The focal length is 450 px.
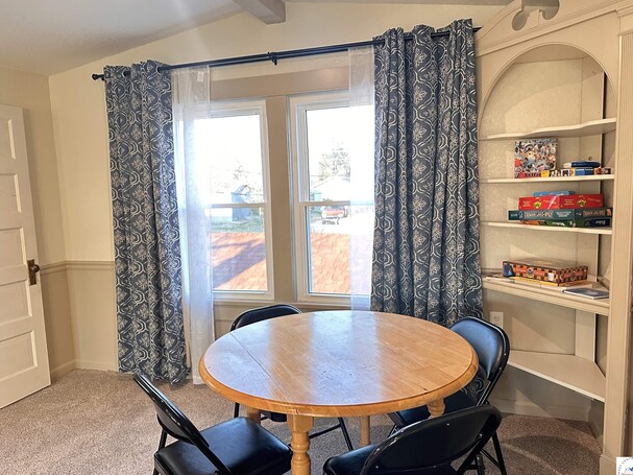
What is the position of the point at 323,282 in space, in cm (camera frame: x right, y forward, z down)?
(5, 324, 32)

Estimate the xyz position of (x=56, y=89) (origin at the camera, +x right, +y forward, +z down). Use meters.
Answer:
(-2.04, 3.54, -1.16)

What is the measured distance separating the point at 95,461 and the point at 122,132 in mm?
2129

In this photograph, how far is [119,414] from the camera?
2931 millimetres

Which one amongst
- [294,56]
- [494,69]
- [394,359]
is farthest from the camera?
[294,56]

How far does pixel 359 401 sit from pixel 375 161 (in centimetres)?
169

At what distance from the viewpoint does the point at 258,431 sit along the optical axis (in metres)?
1.84

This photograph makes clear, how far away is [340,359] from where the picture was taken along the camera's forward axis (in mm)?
1761

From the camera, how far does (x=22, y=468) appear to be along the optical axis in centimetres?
239

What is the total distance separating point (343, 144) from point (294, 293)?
3.62 feet

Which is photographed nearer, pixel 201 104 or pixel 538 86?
pixel 538 86

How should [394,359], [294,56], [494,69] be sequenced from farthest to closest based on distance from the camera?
1. [294,56]
2. [494,69]
3. [394,359]

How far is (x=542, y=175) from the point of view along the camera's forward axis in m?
2.44

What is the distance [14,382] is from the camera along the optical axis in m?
3.15

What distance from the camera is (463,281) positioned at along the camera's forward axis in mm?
2684

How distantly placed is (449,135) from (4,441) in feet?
10.4

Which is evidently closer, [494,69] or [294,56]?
[494,69]

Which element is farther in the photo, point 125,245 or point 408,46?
point 125,245

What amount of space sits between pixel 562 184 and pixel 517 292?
698 mm

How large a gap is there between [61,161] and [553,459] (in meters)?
3.91

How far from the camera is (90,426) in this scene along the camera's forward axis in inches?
110

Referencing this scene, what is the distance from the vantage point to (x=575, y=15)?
2.07 m

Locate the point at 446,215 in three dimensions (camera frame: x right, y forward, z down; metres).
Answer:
(0.77, 2.66, -0.13)
